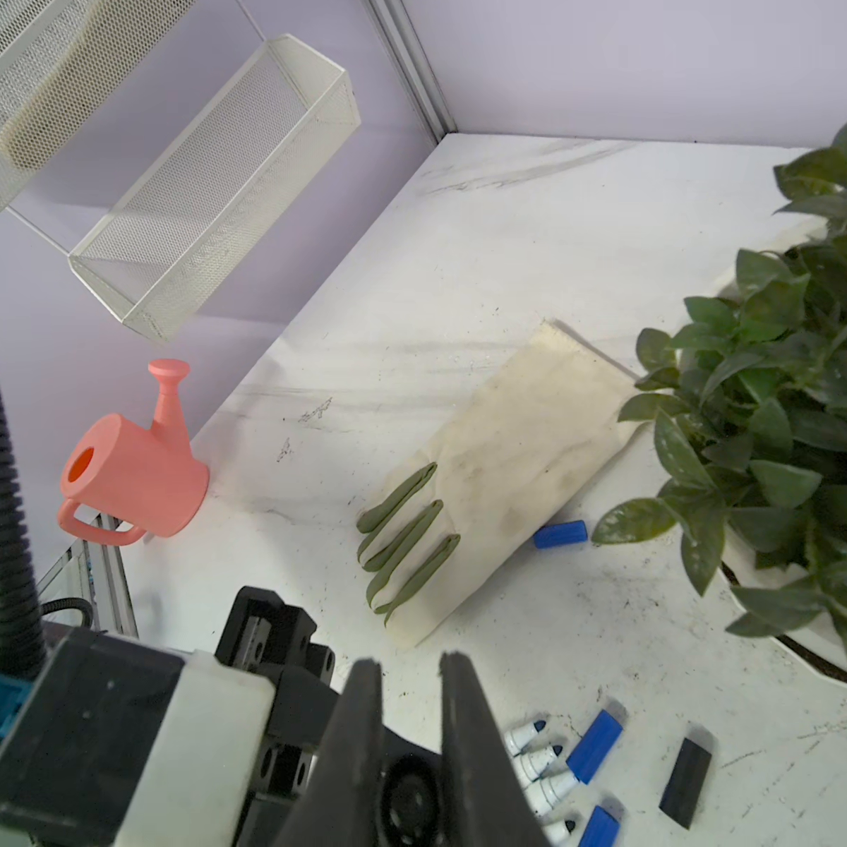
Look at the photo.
Q1. Pushed sideways the long way to the frame's border, which border does the loose blue caps hit, left or right?
A1. left

Q2. If a cursor that belongs on the beige glove sat on the spare black cap at (687, 782) instead, which way would it be off, left or right?
A2. right

Q3. Seen from the camera, does reaching the beige glove from its left put the hand between the spare black cap at (687, 782) and the beige glove?
A3. no

Q4. Sweeping upward from the bottom border of the picture, would the spare black cap at (687, 782) be reached after the beige glove?
A4. no

Q5. If the spare black cap at (687, 782) and the beige glove swapped places, would the spare black cap at (687, 782) look bigger to the camera afterward?
A5. no

Q6. Which of the image's two halves, left or right, should you print if you want the loose blue caps out of the print?
A6. left

